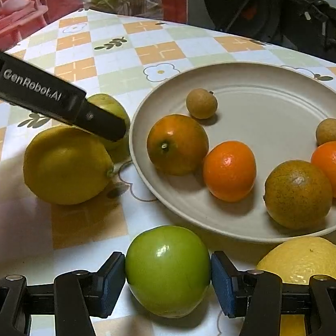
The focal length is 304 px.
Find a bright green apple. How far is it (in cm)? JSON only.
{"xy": [168, 270], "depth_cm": 12.8}
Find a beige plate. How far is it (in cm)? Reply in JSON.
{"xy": [263, 83], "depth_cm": 27.8}
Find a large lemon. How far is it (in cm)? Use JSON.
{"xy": [68, 168], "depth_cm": 18.9}
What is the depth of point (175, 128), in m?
0.198
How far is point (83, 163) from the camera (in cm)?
19.2
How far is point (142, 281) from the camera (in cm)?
13.1
